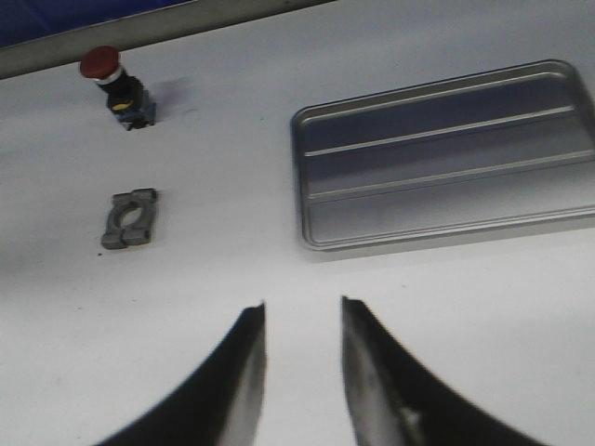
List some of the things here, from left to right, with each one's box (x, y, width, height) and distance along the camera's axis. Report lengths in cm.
1. black cylinder with red top: [79, 46, 77, 84]; 44.4 cm
2. gray plastic part: [101, 189, 57, 61]; 39.2 cm
3. gray metal tray: [292, 60, 303, 189]; 36.2 cm

